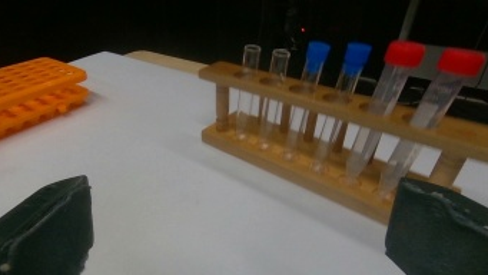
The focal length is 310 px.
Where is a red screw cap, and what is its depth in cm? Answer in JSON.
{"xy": [404, 53], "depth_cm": 19.8}
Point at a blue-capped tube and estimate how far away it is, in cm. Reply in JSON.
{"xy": [358, 49], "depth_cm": 22.0}
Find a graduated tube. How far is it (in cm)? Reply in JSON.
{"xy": [252, 49], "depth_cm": 28.5}
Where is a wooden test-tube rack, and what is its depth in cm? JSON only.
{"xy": [467, 139], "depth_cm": 19.5}
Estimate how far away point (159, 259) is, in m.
0.23
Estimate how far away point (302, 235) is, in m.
0.25
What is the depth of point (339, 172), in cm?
28.4
